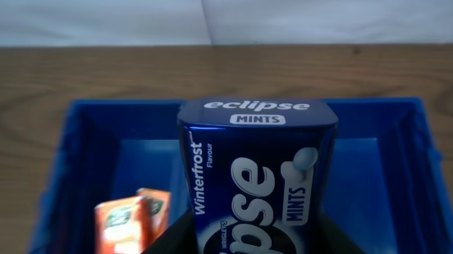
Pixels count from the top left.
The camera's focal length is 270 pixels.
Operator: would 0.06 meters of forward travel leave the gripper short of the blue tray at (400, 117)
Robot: Yes.
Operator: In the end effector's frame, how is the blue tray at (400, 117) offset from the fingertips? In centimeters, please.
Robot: Right: 12.7 centimeters, down: 3.5 centimeters, forward: 15.2 centimeters.
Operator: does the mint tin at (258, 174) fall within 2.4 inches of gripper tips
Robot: Yes.
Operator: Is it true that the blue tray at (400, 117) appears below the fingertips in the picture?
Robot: No.
